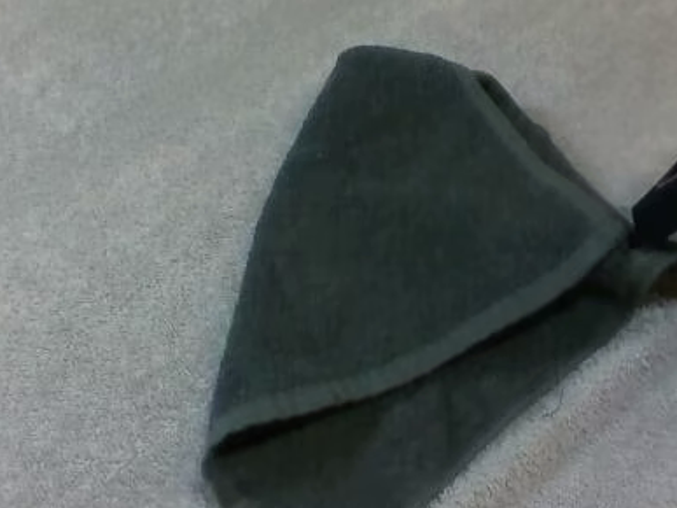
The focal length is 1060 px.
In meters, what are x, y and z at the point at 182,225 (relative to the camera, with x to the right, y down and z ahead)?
(-0.071, -0.013, 0.492)

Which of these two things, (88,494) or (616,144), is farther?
(616,144)

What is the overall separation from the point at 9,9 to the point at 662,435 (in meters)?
0.393

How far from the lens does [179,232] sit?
48.9 cm

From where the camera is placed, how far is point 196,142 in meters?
0.528

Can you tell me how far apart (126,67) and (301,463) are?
0.243m

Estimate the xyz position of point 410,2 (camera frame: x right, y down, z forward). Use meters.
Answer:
(0.041, -0.141, 0.614)

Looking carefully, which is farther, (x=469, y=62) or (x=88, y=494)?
(x=469, y=62)

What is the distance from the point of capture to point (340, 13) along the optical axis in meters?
0.602

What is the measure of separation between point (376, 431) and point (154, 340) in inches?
3.98

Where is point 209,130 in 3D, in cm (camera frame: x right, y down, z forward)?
(-6.4, -6.0, 53.4)

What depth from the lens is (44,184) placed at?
1.649 feet

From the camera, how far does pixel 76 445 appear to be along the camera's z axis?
416 mm

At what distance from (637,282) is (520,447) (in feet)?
0.353

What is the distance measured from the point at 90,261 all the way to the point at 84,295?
1.9 cm

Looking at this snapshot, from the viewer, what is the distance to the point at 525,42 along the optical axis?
0.598m

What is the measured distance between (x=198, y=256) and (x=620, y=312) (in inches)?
7.58

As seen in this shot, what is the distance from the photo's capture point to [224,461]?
41.7 centimetres

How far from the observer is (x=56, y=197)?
49.8 cm

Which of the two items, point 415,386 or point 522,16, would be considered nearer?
point 415,386

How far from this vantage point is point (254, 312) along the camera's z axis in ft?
1.524
